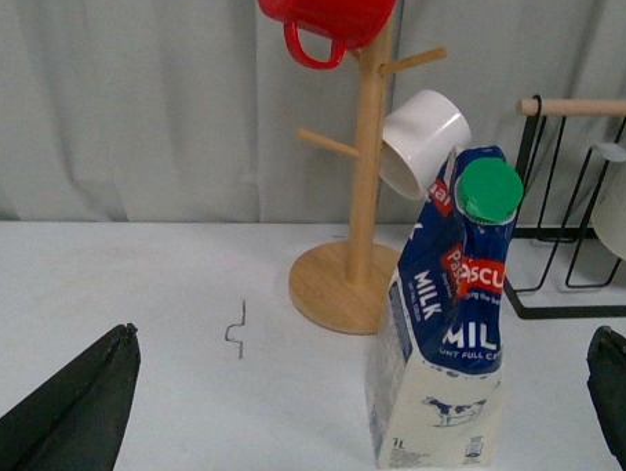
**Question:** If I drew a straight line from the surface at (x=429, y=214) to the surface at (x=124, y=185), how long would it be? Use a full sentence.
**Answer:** Going straight from the surface at (x=429, y=214) to the surface at (x=124, y=185) covers 13.4 inches.

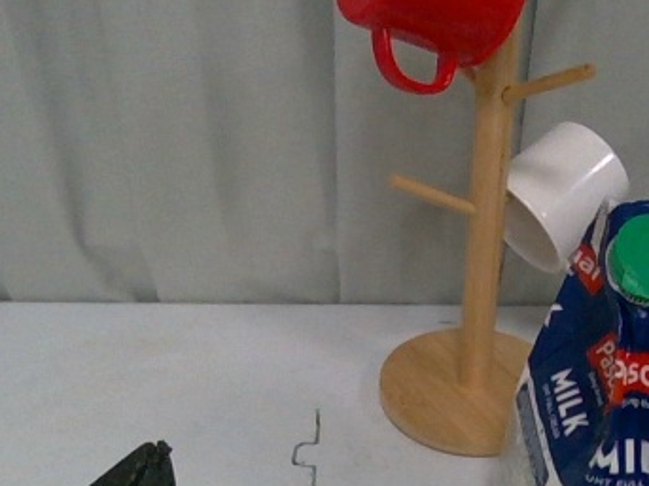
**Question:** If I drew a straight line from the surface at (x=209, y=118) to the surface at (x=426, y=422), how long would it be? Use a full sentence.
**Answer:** Going straight from the surface at (x=209, y=118) to the surface at (x=426, y=422) covers 9.6 inches.

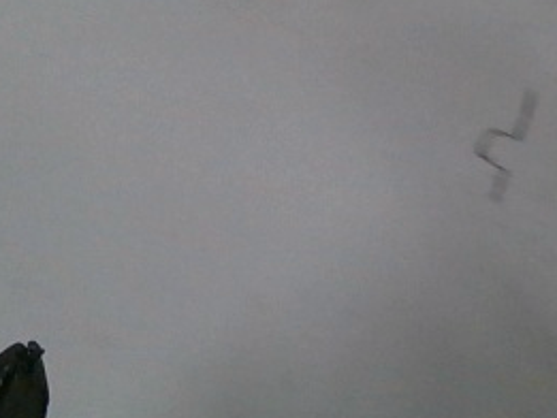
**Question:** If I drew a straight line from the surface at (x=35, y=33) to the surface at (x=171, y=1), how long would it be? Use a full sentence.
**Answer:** Going straight from the surface at (x=35, y=33) to the surface at (x=171, y=1) covers 2.7 inches.

